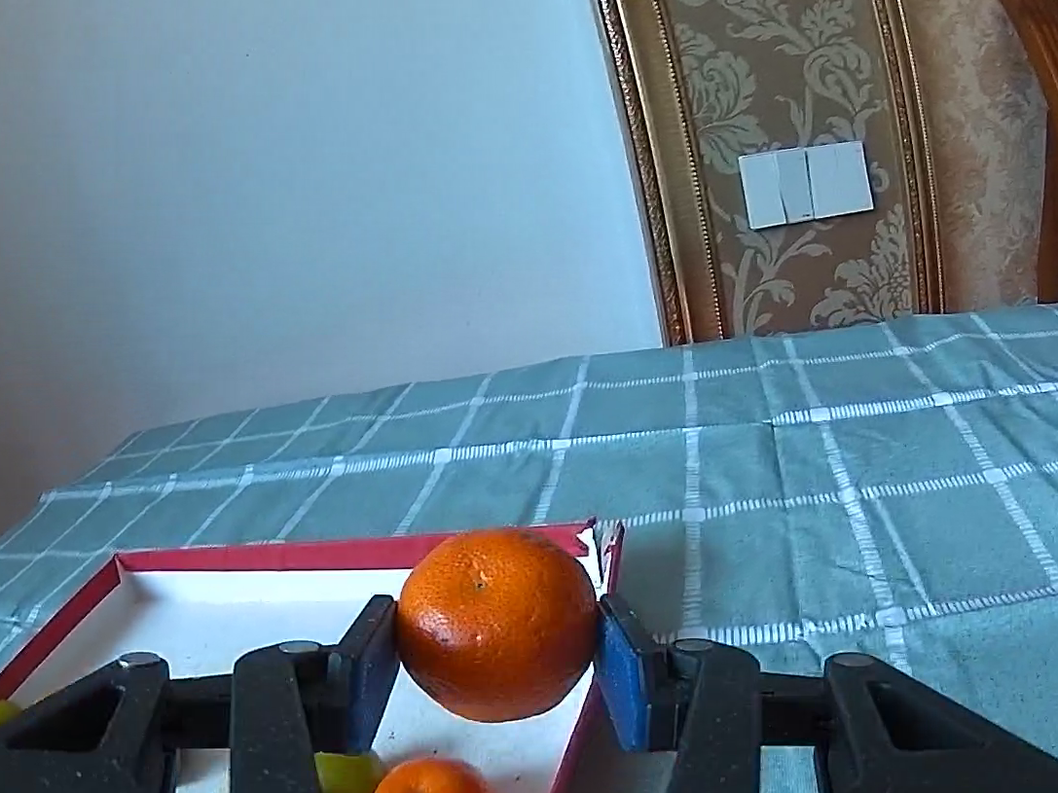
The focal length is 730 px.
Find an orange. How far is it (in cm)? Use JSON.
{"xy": [494, 617], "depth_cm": 12.0}
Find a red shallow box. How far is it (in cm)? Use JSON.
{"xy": [208, 604], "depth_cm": 41.1}
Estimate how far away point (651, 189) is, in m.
0.782
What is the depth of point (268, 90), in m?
0.806
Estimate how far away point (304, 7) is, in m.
0.766
